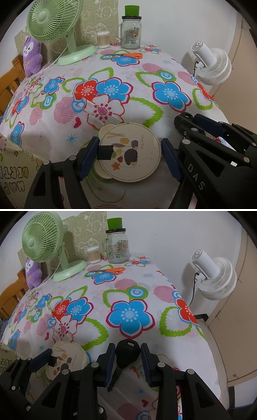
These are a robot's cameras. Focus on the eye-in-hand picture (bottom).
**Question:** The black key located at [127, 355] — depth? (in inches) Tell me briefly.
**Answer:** In this image, the depth of the black key located at [127, 355] is roughly 4.5 in.

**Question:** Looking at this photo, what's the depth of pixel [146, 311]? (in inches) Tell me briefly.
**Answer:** Pixel [146, 311] lies at roughly 6.8 in from the camera.

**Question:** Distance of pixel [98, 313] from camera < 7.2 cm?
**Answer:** no

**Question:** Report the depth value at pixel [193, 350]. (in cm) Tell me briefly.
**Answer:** From the viewpoint of this photo, pixel [193, 350] is 12.1 cm away.

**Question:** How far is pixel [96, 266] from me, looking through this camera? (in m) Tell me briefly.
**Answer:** In camera coordinates, pixel [96, 266] has a depth of 0.328 m.

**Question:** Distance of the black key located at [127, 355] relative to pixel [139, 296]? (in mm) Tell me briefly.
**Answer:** distance from pixel [139, 296] to the black key located at [127, 355] is roughly 126 mm

